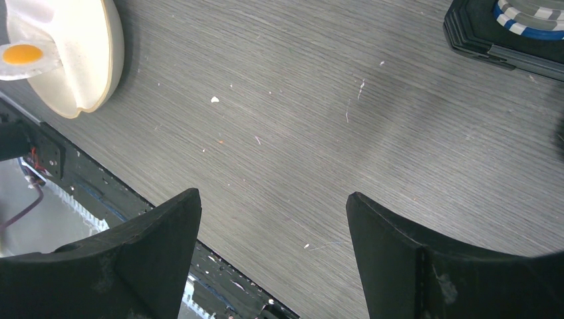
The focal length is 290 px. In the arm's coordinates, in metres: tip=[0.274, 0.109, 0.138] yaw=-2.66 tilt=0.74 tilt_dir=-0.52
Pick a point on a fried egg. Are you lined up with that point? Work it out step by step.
Fried egg: at (30, 59)
Going straight down, the gripper lands at: (338, 148)
Error right in the image ≈ -0.374 m
Error up in the image ≈ 0.087 m
Image right, in the arm's axes = (cos(yaw), sin(yaw)) = (cos(-2.66), sin(-2.66)) = (-0.886, -0.463)
Image up, in the arm's axes = (-sin(yaw), cos(yaw)) = (0.463, -0.886)
Move = error right * image right + error up * image up = -0.374 * (-0.886, -0.463) + 0.087 * (0.463, -0.886) = (0.372, 0.096) m
Target = tip + move = (0.274, 0.109) + (0.372, 0.096) = (0.646, 0.205) m
Length of the move = sqrt(0.372^2 + 0.096^2) = 0.384 m
Lined up (within 0.02 m)? 0.384 >= 0.02, so no
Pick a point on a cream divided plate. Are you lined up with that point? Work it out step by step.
Cream divided plate: at (77, 24)
Going straight down, the gripper lands at: (338, 148)
Error right in the image ≈ -0.307 m
Error up in the image ≈ 0.124 m
Image right, in the arm's axes = (cos(yaw), sin(yaw)) = (cos(-2.66), sin(-2.66)) = (-0.886, -0.463)
Image up, in the arm's axes = (-sin(yaw), cos(yaw)) = (0.463, -0.886)
Move = error right * image right + error up * image up = -0.307 * (-0.886, -0.463) + 0.124 * (0.463, -0.886) = (0.329, 0.032) m
Target = tip + move = (0.274, 0.109) + (0.329, 0.032) = (0.603, 0.141) m
Length of the move = sqrt(0.329^2 + 0.032^2) = 0.331 m
Lined up (within 0.02 m)? 0.331 >= 0.02, so no
